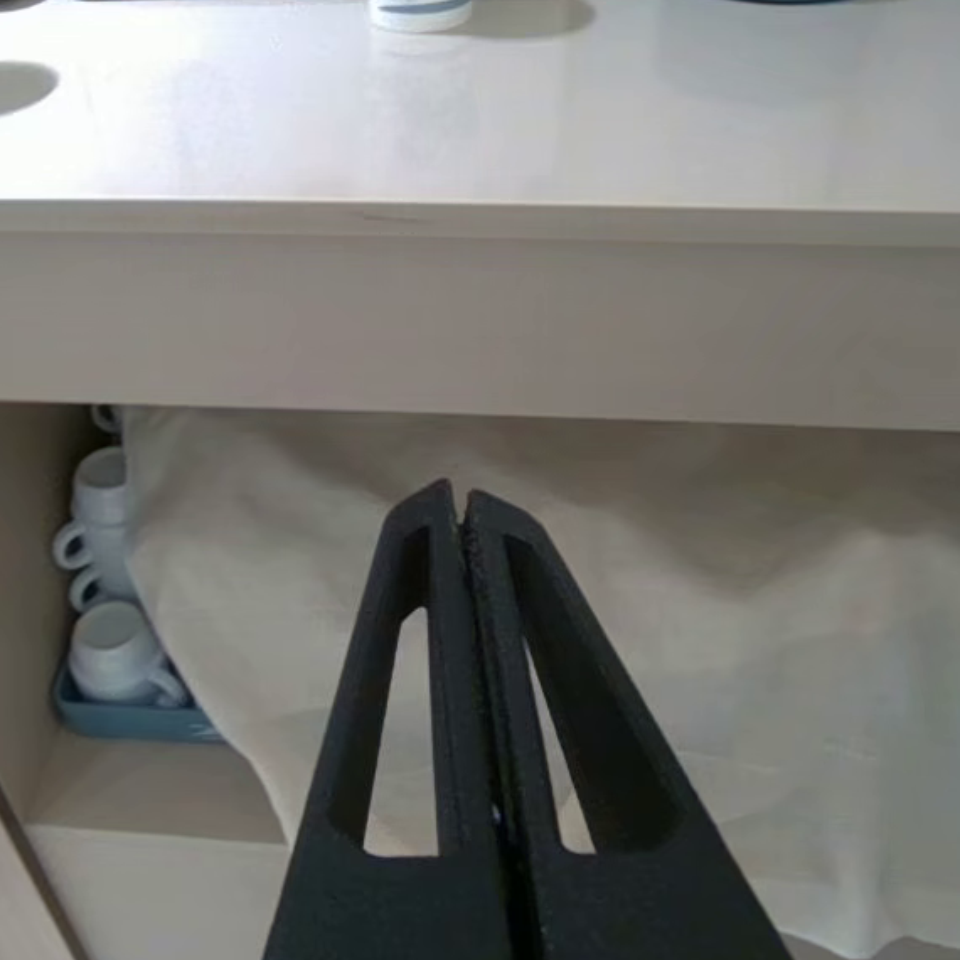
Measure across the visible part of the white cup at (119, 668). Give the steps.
True size ≈ 7.9 cm
Edge pixels: (88, 611), (138, 702)
Size in pixels = √((138 - 88)² + (702 - 611)²) = 104 px
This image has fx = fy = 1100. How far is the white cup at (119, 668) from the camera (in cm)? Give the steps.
Depth = focal length · true size / size in pixels = 1100 · 7.9 / 104 = 83.6 cm
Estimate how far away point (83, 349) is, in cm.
49.1
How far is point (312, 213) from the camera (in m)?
0.426
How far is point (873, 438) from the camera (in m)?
0.726
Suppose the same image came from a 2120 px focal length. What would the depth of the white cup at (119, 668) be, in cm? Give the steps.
Depth = focal length · true size / size in pixels = 2120 · 7.9 / 104 = 161.0 cm
